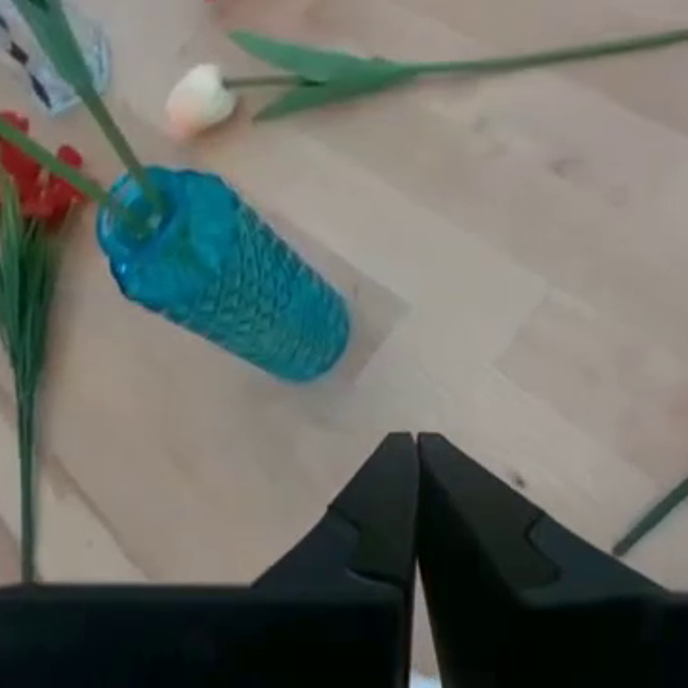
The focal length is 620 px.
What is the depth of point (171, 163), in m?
0.388
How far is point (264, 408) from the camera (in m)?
0.318
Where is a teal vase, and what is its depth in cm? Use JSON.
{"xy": [211, 270], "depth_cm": 21.2}
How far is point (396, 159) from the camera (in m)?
0.334
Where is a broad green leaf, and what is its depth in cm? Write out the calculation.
Pixel: (346, 86)
Opposite edges: (264, 108), (409, 71)
Apparent size = sqrt((409 - 264)^2 + (108 - 71)^2) = 150 px
Real size: about 8.8 cm
Depth = focal length * real size / apparent size = 620 * 8.8 / 150 = 36.4 cm
